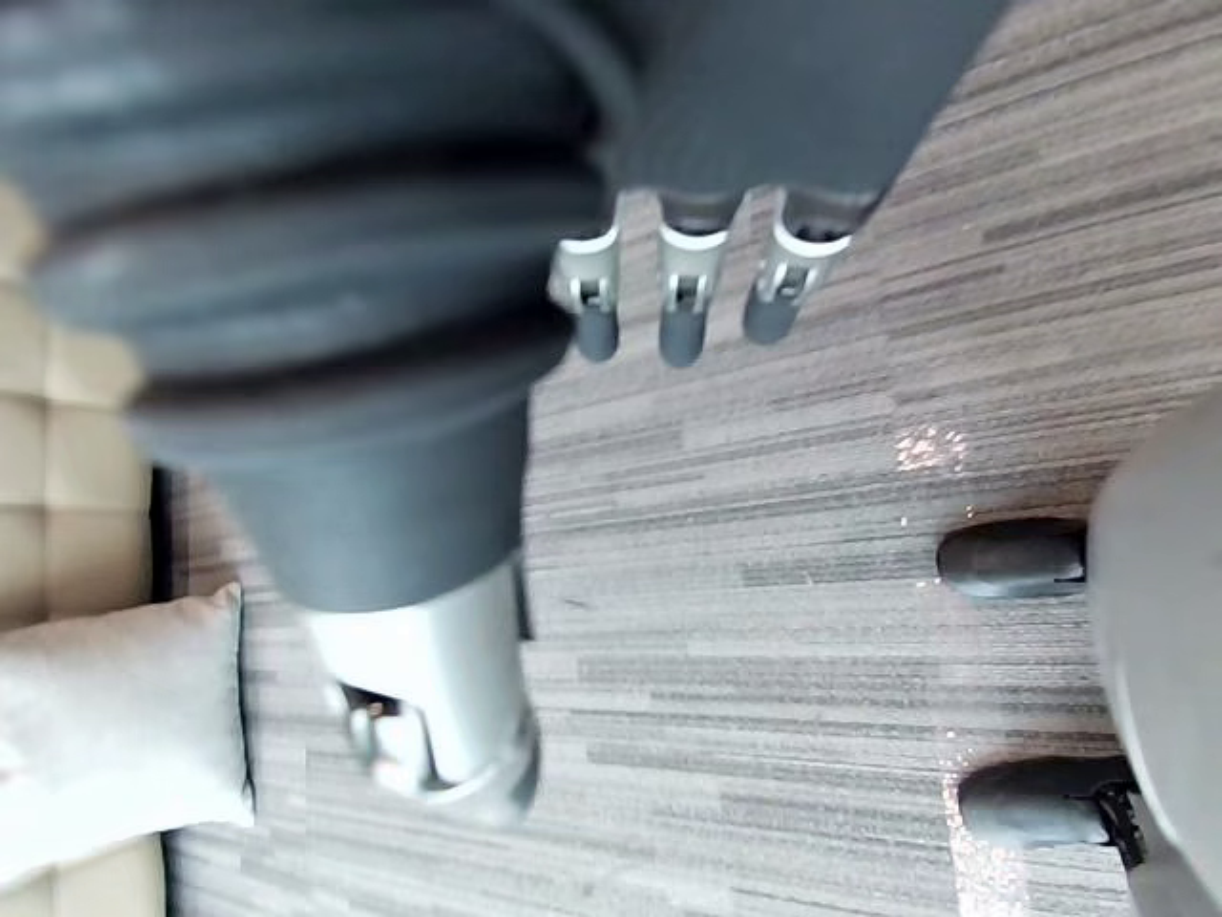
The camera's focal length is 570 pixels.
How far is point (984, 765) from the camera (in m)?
0.517
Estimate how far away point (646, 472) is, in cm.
66.7
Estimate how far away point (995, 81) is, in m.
0.498
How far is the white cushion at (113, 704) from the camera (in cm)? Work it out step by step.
Real span: about 35.5 cm
Edge pixels: (96, 617), (139, 836)
Span in the image = sqrt((139 - 96)^2 + (836 - 617)^2) = 223 px
Distance = focal length * real span / span in the image = 570 * 35.5 / 223 = 90.7 cm
